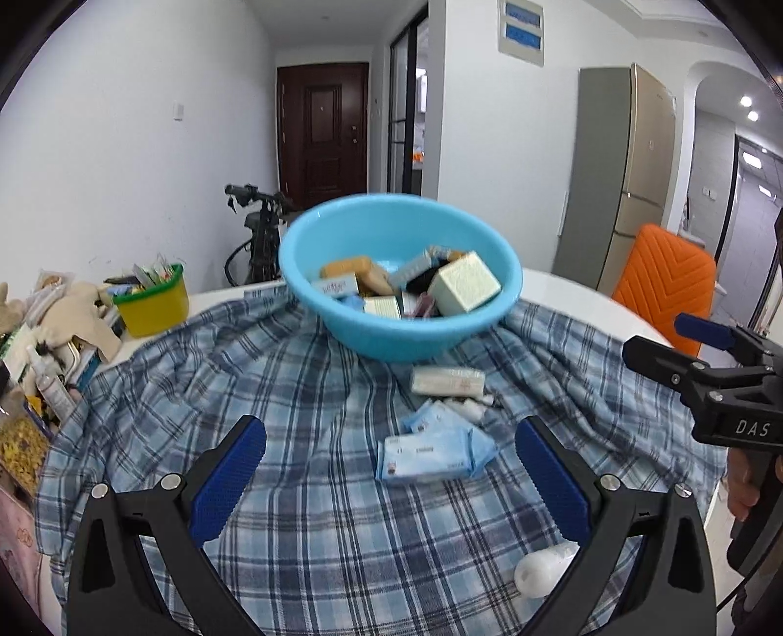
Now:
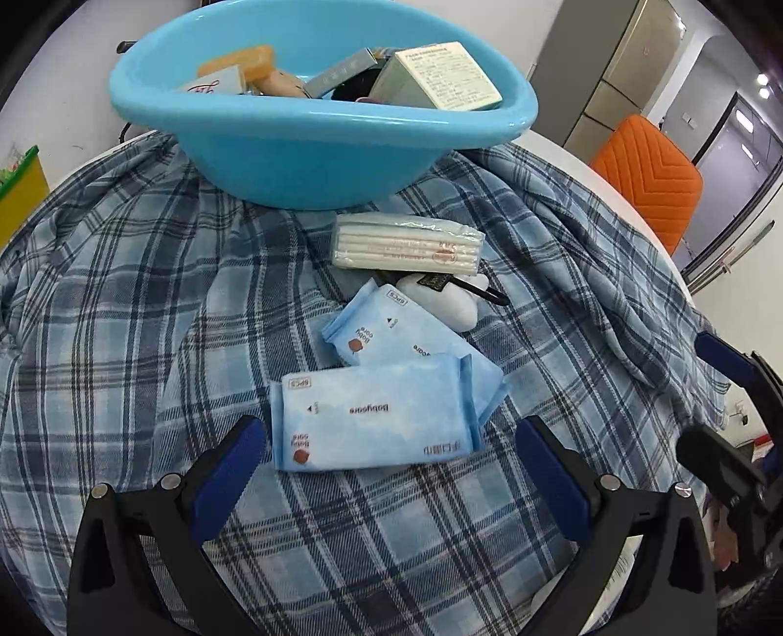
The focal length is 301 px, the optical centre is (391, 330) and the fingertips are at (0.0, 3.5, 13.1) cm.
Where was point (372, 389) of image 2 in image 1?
[426, 442]
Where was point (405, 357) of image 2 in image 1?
[442, 430]
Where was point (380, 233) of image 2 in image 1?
[434, 377]
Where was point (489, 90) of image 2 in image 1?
[491, 284]
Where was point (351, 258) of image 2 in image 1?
[420, 389]
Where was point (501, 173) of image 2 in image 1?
[514, 329]
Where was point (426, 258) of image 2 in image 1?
[455, 389]
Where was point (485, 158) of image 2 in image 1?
[504, 320]
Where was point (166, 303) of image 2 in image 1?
[314, 403]
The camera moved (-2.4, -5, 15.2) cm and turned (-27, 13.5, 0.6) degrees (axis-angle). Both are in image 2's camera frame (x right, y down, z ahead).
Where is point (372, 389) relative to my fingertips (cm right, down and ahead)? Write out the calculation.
Same point in image 1: (426, 442)
Lens distortion: too large to triangulate
Estimated depth ≈ 11.3 cm
Right of the camera = (x - centre x) × depth / focal length = (372 - 391) × 11.3 / 301 = -0.7 cm
Down from the camera = (y - centre y) × depth / focal length = (389 - 330) × 11.3 / 301 = 2.2 cm
Offset = (right, down, depth) - fingertips = (-0.7, 2.2, 11.3) - (0.0, 3.5, 13.1) = (-0.7, -1.3, -1.8) cm
Would the fingertips close on that exact spot? maybe
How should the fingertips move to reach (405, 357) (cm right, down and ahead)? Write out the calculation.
Same point in image 1: (442, 430)
Lens distortion: too large to triangulate
Estimated depth ≈ 13.7 cm
Right of the camera = (x - centre x) × depth / focal length = (405 - 391) × 13.7 / 301 = 0.6 cm
Down from the camera = (y - centre y) × depth / focal length = (357 - 330) × 13.7 / 301 = 1.2 cm
Offset = (right, down, depth) - fingertips = (0.6, 1.2, 13.7) - (0.0, 3.5, 13.1) = (0.6, -2.3, 0.6) cm
Would the fingertips close on that exact spot? no
